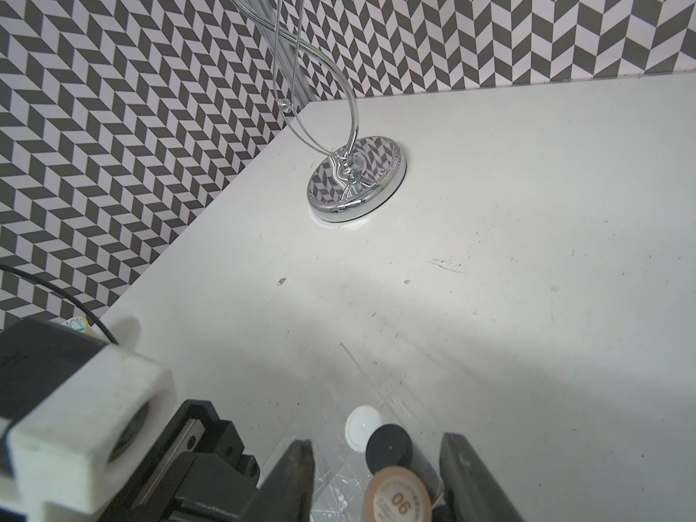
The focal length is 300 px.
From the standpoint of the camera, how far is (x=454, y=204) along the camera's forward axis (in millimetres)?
337

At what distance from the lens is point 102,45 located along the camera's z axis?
0.487 metres

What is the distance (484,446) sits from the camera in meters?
0.192

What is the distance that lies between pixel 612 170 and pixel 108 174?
697 millimetres

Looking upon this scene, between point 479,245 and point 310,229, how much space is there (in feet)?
0.737

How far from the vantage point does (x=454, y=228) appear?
31.8cm

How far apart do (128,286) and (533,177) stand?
2.201ft

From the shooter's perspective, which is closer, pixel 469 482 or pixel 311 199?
pixel 469 482

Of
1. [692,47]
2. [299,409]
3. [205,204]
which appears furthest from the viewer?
[205,204]

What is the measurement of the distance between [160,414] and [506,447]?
0.651 feet

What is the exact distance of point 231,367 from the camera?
1.074ft

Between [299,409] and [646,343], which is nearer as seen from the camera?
[646,343]

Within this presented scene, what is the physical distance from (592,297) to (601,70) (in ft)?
1.007

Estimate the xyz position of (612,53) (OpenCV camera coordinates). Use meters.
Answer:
(0.306, -0.224, 0.345)

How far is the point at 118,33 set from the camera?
49.7 cm

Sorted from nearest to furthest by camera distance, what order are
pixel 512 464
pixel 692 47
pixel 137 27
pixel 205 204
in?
pixel 512 464
pixel 692 47
pixel 137 27
pixel 205 204

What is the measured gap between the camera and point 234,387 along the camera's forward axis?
1.010ft

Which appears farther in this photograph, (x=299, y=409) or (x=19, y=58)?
(x=19, y=58)

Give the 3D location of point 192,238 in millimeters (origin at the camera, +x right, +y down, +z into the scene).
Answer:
(-273, -34, 541)

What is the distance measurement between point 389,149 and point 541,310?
282 mm

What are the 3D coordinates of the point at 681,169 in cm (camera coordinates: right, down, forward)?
(29.1, -7.5, 25.3)

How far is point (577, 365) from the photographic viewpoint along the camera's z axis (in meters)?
0.198

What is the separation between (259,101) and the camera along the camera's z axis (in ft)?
2.234
